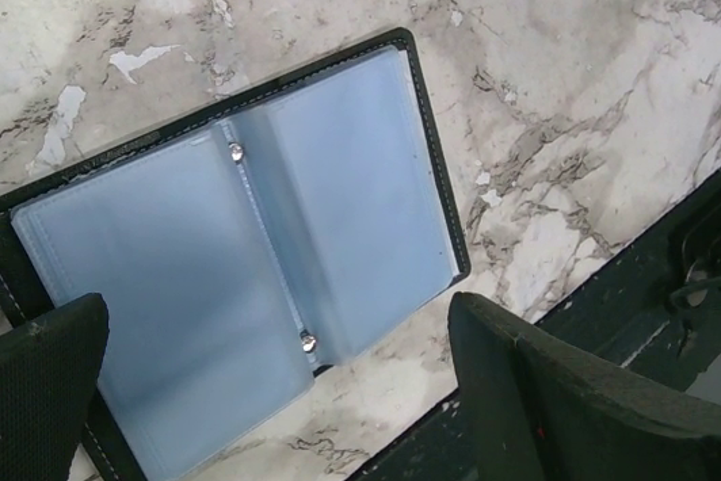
Compute the distance along the gripper's forward axis from the finger tips to the card holder at (255,228).
Answer: Approx. 3.9 centimeters.
